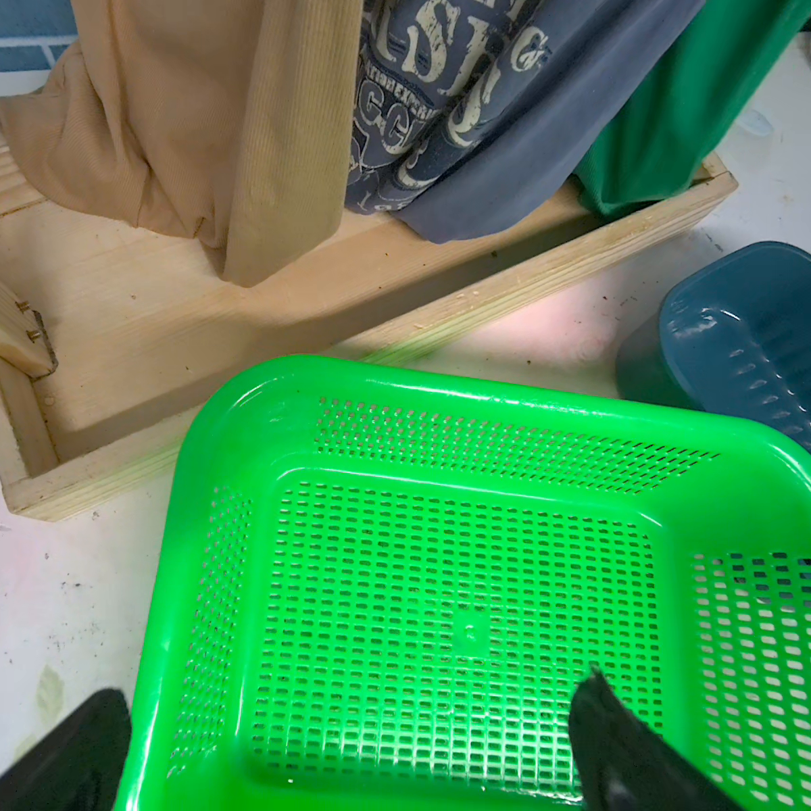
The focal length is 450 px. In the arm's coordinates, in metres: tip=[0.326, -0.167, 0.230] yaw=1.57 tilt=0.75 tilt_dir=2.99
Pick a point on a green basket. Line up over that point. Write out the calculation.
Green basket: at (430, 542)
Going straight down, the gripper lands at: (302, 608)
Gap right in the picture ~ 0.087 m
Gap up in the picture ~ 0.039 m
Picture right, in the arm's axes = (cos(yaw), sin(yaw)) = (cos(1.57), sin(1.57)) = (0.001, 1.000)
Picture up, in the arm's axes = (-sin(yaw), cos(yaw)) = (-1.000, 0.001)
Move = gap right * picture right + gap up * picture up = 0.087 * (0.001, 1.000) + 0.039 * (-1.000, 0.001) = (-0.039, 0.087) m
Goal = tip + move = (0.326, -0.167) + (-0.039, 0.087) = (0.287, -0.080) m
Length of the move = sqrt((-0.039)**2 + 0.087**2) = 0.095 m
Already lined up (within 0.02 m)? 0.095 >= 0.02, so no
